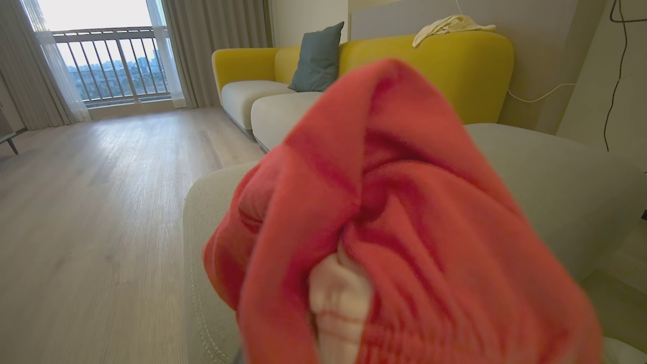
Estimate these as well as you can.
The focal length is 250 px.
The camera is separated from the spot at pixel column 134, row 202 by 116 cm.
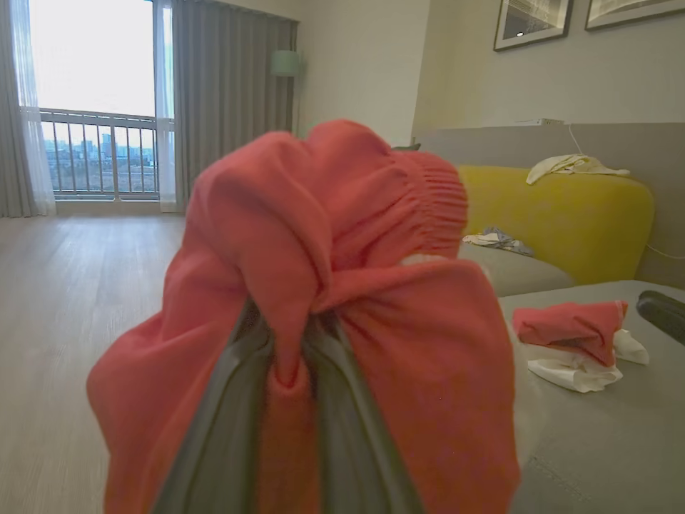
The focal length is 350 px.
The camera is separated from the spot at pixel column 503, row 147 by 182 cm.
